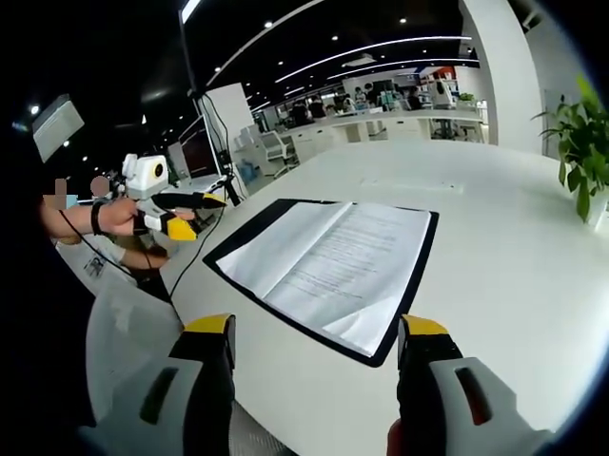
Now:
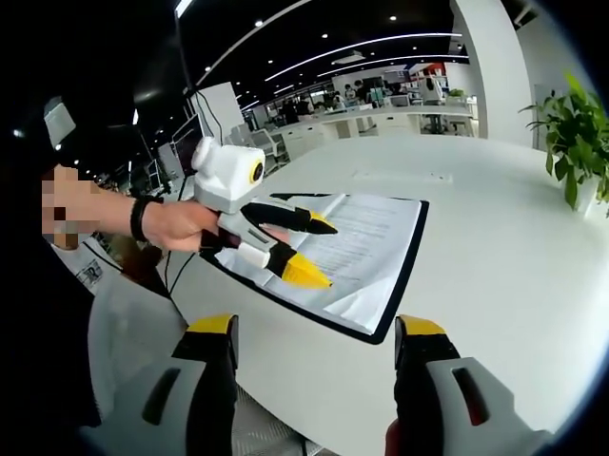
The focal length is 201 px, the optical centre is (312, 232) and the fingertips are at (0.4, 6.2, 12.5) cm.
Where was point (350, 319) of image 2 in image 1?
[350, 340]
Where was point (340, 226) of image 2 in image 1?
[344, 237]
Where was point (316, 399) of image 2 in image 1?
[310, 417]
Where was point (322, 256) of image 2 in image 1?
[324, 270]
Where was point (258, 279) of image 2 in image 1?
[258, 290]
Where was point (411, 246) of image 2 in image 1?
[418, 261]
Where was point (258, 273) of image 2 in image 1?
[259, 283]
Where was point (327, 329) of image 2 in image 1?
[327, 348]
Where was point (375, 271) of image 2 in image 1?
[379, 289]
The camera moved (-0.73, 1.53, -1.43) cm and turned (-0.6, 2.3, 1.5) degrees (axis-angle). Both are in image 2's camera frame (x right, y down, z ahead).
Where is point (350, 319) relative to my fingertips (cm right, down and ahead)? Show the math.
Match in image 1: (350, 340)
Lens distortion: too large to triangulate
Depth by eye ≈ 21.3 cm
Right of the camera ≈ 4.4 cm
Down from the camera ≈ 10.1 cm
From the fingertips = (right, down, depth) - fingertips = (4.4, 10.1, 21.3) - (0.4, 6.2, 12.5) = (4.0, 3.9, 8.8) cm
Between the fingers? no
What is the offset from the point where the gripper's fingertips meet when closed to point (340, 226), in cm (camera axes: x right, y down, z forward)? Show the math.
Match in image 1: (344, 237)
Lens distortion: small
Corrected for the turn = (344, 237) rotated by (0.6, -2.3, -1.5) degrees = (336, 234)
Disparity in y = 234 - 226 = 8 px, too small to triangulate
Depth by eye ≈ 37.8 cm
Right of the camera = (x - centre x) * depth / focal length = (340 - 312) * 37.8 / 201 = 5.3 cm
Down from the camera = (y - centre y) * depth / focal length = (226 - 232) * 37.8 / 201 = -1.1 cm
From the fingertips = (right, down, depth) - fingertips = (5.3, -1.1, 37.8) - (0.4, 6.2, 12.5) = (4.9, -7.3, 25.3) cm
Between the fingers? no
